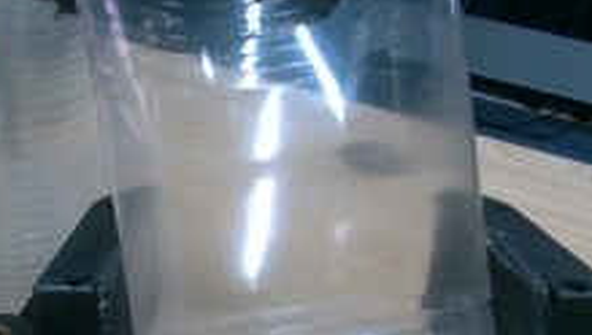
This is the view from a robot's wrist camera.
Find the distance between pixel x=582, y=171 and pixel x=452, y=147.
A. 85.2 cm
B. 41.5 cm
B.
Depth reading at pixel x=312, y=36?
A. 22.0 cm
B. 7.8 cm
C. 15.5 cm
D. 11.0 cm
B.
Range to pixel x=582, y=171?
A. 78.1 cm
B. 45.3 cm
B.
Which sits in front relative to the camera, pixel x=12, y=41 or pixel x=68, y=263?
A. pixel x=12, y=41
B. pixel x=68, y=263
B.
